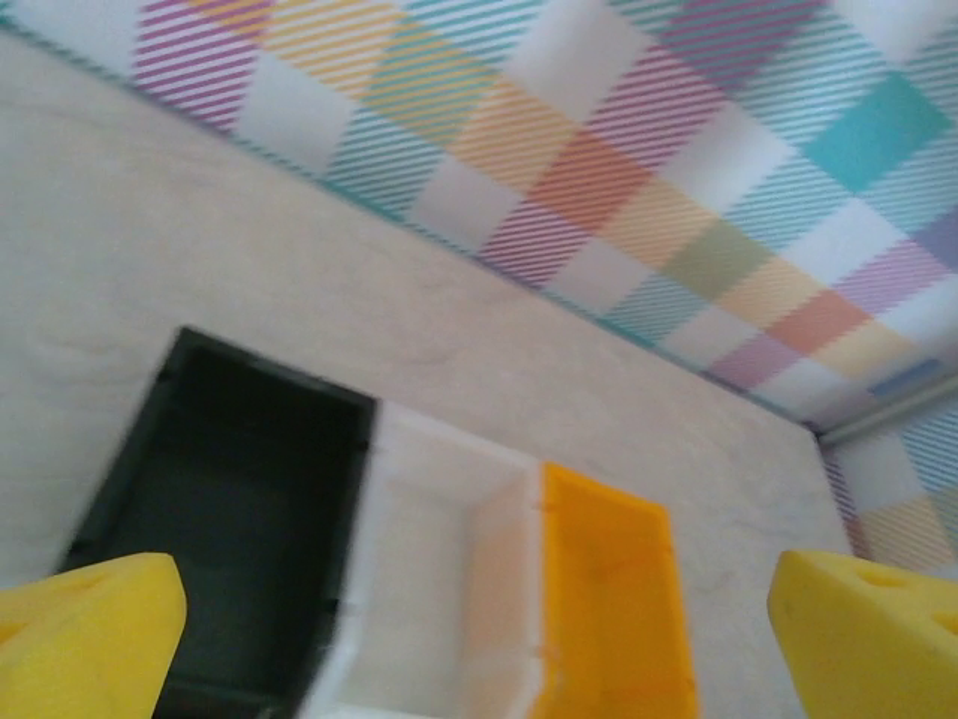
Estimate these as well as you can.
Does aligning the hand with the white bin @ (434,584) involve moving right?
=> No.
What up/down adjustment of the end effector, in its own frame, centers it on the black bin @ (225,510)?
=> Down by 16.1 cm.
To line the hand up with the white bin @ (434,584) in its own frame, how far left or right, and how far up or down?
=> Left by 2.4 cm, then down by 23.9 cm.
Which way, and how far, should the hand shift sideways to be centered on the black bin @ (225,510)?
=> Left by 14.7 cm.
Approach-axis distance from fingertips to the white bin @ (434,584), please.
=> 22.4 cm.
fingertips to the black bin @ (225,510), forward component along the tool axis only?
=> 20.9 cm.
